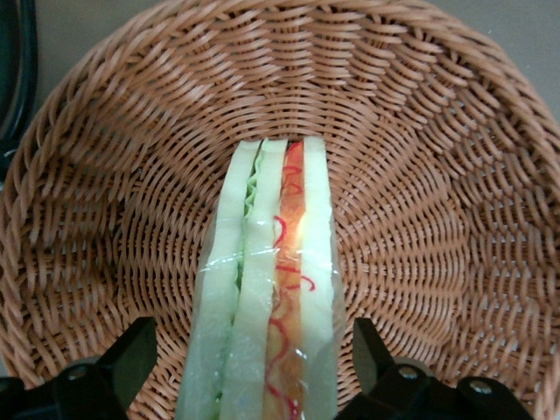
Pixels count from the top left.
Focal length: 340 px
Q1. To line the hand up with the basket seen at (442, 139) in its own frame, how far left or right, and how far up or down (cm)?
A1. 10.4 cm to the right, 8.9 cm up

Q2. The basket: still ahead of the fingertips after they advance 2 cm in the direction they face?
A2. yes

